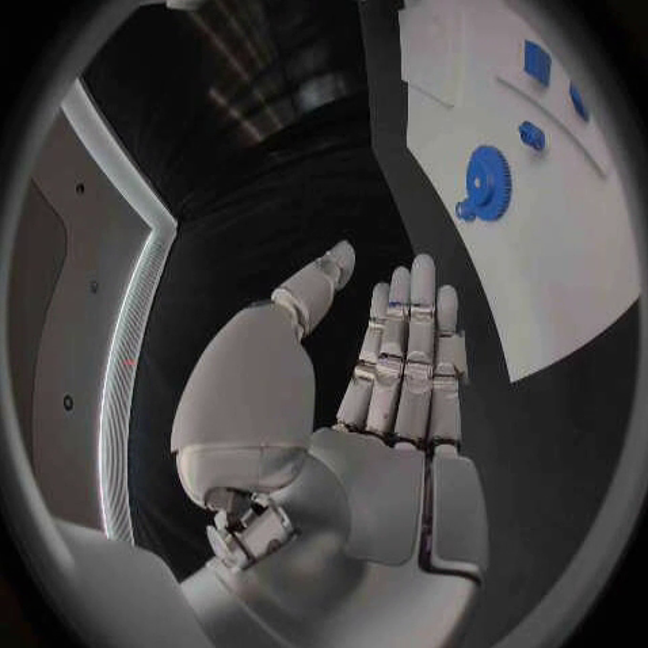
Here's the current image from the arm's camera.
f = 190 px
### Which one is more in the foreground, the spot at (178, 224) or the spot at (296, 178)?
The spot at (296, 178) is closer to the camera.

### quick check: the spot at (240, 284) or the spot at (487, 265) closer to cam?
the spot at (487, 265)

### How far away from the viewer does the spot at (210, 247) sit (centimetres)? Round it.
Its depth is about 130 centimeters.

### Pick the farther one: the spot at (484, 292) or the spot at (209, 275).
Farther: the spot at (209, 275)

